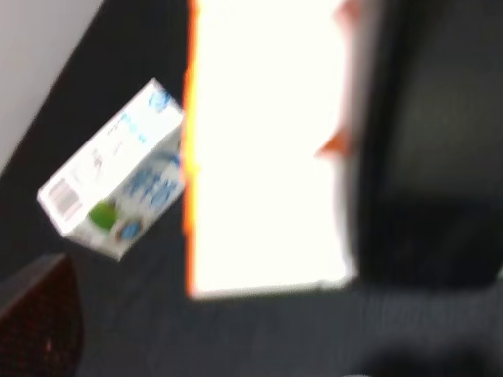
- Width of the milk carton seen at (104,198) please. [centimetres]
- About 7.3 centimetres
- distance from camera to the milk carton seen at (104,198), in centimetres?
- About 38.3 centimetres
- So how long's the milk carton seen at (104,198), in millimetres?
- About 103 millimetres
